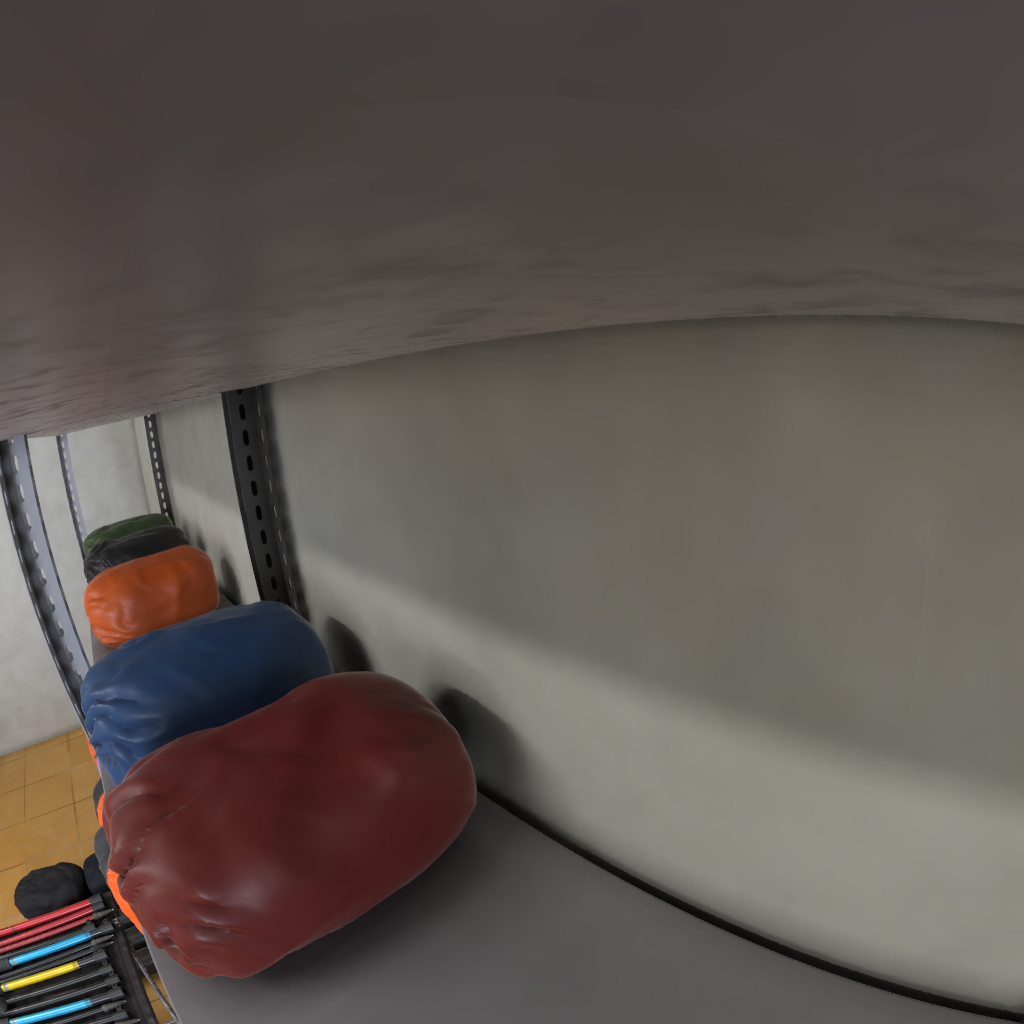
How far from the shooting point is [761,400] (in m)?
0.223

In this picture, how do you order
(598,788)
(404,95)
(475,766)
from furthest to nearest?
(475,766) → (598,788) → (404,95)

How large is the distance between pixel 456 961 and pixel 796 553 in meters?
0.364

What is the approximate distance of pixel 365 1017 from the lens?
23.7 cm

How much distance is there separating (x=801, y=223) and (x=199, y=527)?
1493mm

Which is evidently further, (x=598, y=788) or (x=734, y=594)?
(x=598, y=788)

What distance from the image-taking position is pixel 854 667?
215 millimetres

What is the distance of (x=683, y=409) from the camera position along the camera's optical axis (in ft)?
0.832

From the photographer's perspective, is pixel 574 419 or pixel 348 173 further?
pixel 574 419

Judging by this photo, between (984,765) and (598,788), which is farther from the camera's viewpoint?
(598,788)

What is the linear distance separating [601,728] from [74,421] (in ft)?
2.142

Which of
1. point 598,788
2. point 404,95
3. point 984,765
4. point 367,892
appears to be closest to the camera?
point 404,95

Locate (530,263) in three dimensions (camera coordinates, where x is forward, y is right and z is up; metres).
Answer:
(0.087, 0.003, 0.045)

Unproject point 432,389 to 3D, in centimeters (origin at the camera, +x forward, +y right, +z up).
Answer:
(39.1, -6.0, 9.3)

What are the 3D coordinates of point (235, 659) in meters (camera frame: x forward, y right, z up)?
(0.476, -0.283, -0.151)

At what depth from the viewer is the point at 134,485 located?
7.565 ft

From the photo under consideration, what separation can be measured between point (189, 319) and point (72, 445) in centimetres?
292.6

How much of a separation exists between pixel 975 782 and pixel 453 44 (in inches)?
12.73

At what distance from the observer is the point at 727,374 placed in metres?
0.232

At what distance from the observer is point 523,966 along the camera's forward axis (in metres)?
0.283

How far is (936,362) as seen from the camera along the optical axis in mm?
160

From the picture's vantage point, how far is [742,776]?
274 millimetres

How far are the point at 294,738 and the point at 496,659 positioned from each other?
173 millimetres
